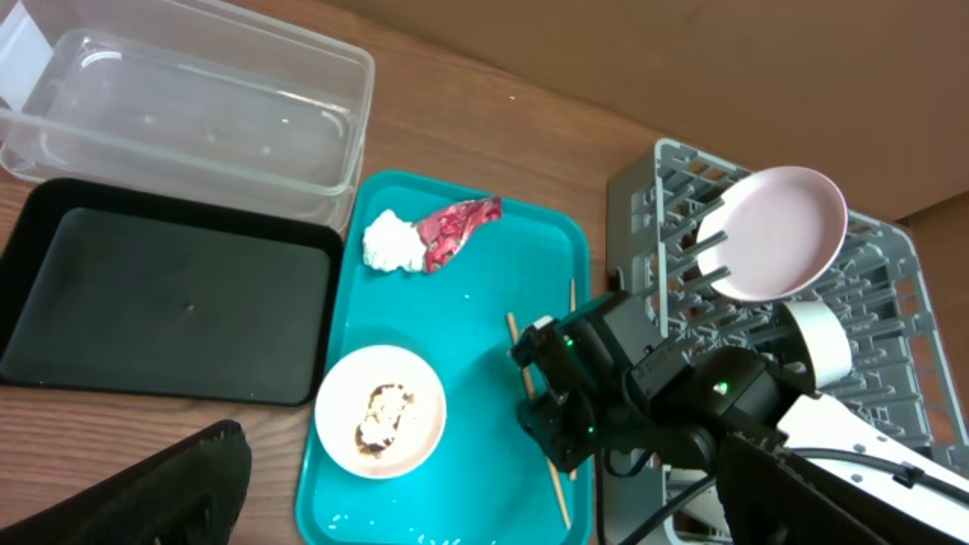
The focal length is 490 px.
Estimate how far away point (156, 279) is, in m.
0.468
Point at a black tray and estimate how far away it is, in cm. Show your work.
Position in the image: (170, 292)
Endpoints: (160, 394), (175, 199)
Apparent size = √((175 − 160)² + (394 − 199)²) = 196 px
Real size ≈ 18.5 cm
Distance = focal length × real size / apparent size = 490 × 18.5 / 196 = 46.2 cm
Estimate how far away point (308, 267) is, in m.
0.523
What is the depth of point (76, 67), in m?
0.509
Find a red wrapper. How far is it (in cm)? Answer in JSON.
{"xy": [445, 229], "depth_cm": 55.8}
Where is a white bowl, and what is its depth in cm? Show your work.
Position in the image: (382, 364)
Endpoints: (380, 345), (380, 479)
Apparent size = 479 − 345 = 134 px
Real size ≈ 12.3 cm
Distance = focal length × real size / apparent size = 490 × 12.3 / 134 = 45.0 cm
